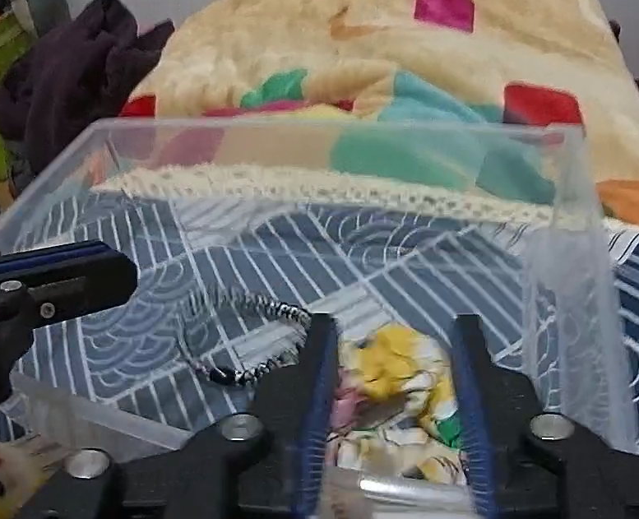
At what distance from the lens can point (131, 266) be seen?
164mm

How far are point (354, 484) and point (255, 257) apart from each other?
0.574ft

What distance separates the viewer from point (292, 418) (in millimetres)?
87

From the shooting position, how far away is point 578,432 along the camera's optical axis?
73 millimetres

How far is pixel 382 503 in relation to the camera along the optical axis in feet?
0.341

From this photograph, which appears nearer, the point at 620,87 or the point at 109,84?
the point at 620,87

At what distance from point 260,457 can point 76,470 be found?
3.1cm

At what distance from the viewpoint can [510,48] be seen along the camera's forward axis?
21.85 inches

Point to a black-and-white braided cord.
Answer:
(248,314)

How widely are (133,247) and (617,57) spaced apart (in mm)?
646

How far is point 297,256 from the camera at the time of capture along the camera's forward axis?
0.879ft

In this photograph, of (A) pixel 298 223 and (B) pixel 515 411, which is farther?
(A) pixel 298 223

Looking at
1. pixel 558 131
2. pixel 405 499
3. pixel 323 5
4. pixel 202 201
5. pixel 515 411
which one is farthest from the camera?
pixel 323 5

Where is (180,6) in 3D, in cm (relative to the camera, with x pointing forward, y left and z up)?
(147.2, 47.7, 80.2)

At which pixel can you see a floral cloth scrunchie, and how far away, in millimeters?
(396,355), 186 millimeters

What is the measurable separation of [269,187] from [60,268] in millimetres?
184

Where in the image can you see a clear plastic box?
[577, 240]

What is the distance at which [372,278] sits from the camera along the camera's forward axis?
0.815 ft

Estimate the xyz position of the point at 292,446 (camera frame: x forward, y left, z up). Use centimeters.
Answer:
(8.0, 0.5, -3.1)

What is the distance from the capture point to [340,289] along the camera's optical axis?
0.247 m
